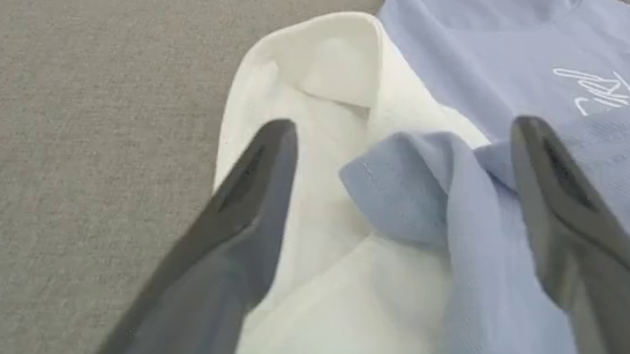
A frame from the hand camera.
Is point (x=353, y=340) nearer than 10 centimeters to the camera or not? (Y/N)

N

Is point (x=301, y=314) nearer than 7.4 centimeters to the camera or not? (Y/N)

N

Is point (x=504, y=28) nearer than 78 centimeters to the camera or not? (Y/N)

Y

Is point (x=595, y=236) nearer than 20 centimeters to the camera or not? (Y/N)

Y

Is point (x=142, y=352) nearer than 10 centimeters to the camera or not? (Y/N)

Y

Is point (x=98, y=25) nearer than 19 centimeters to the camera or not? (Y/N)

N

